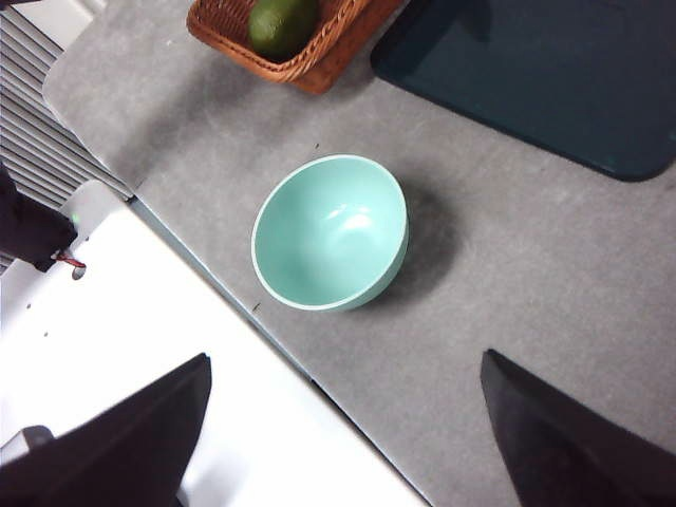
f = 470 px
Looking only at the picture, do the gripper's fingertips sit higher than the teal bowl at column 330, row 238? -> No
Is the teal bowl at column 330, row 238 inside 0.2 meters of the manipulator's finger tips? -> No
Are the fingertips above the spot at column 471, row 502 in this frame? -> Yes
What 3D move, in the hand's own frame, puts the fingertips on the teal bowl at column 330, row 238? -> 0.014 meters to the left, 0.059 meters down, 0.265 meters forward
